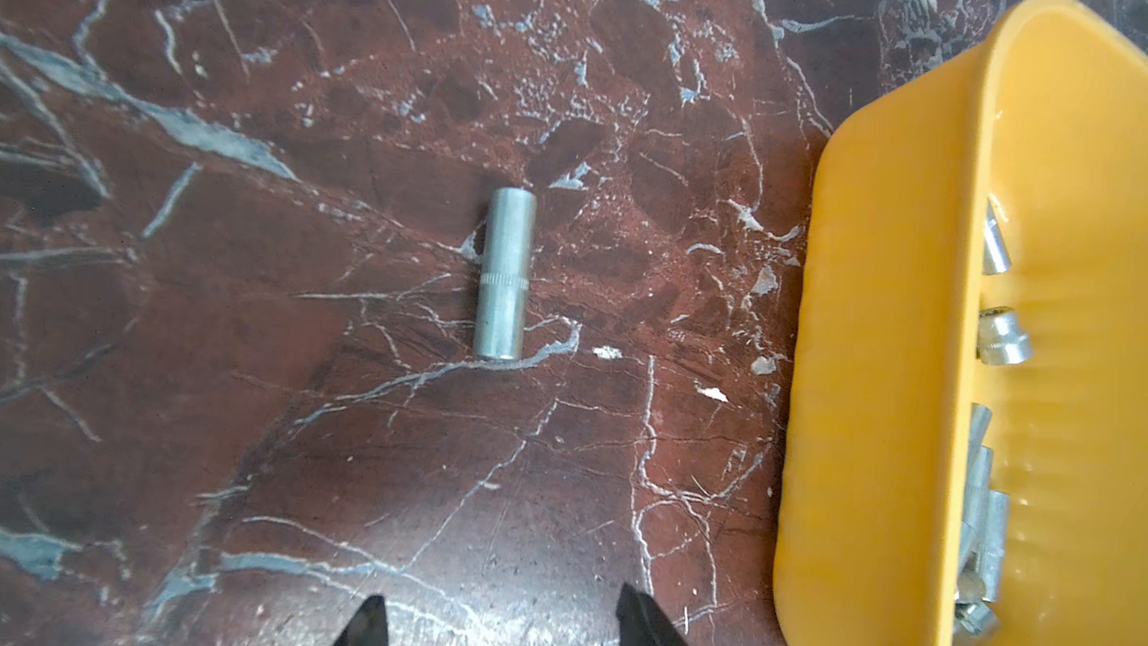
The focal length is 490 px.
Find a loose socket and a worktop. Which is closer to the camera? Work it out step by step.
Loose socket: at (506, 273), depth ~ 14.3 cm
Worktop: at (115, 359), depth ~ 12.0 cm
Depths: 12.0 < 14.3
Answer: worktop
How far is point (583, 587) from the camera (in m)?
0.165
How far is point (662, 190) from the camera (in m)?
0.179
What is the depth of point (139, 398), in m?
0.121
